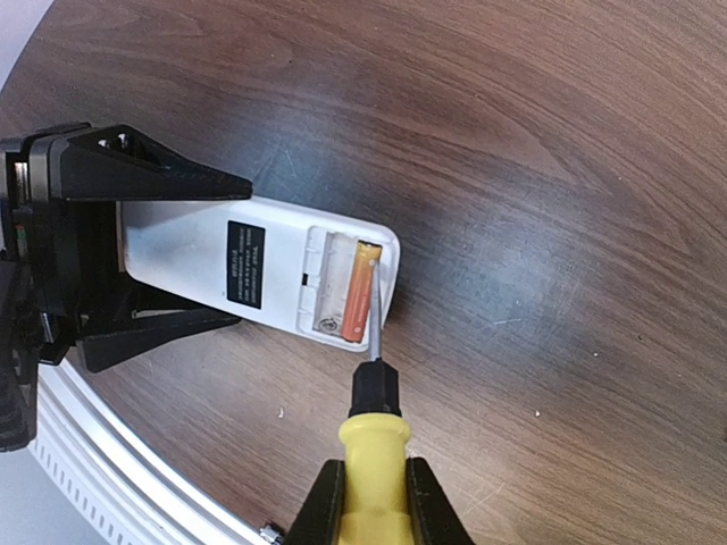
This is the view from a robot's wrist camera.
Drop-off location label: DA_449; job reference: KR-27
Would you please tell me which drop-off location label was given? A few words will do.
Label DA_449
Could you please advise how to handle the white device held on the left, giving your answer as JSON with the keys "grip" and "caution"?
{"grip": "Hold it steadily by its long sides with light pressure", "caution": "Avoid squeezing too hard or pressing on the open compartment"}
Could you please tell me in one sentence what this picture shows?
A black gripper holds a white handheld device with its battery compartment open, while a yellow-handled screwdriver, held by another gripper, has its tip against the orange battery inside.
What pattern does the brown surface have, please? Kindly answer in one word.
Woodgrain
distance from camera to the battery at 359,290, in millimetres?
149
